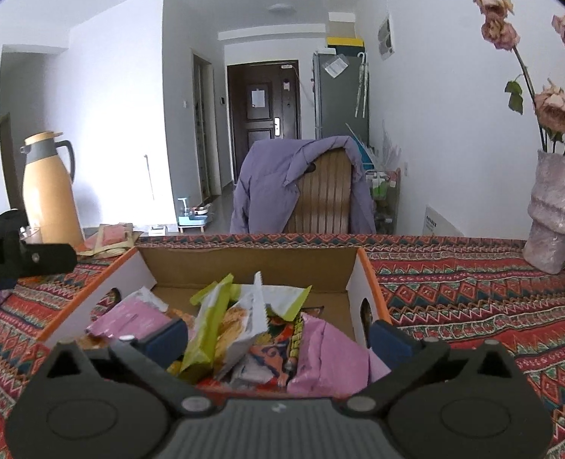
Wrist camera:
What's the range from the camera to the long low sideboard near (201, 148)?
I can't answer that: there isn't a long low sideboard in the photo.
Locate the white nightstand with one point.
No white nightstand in view, so I can't say.
Find the distance between point (223, 134) and the camera.
4.27 m, roughly.
Give a pixel on the box, and its distance along the optical axis in m.
(249, 264), 0.38 m
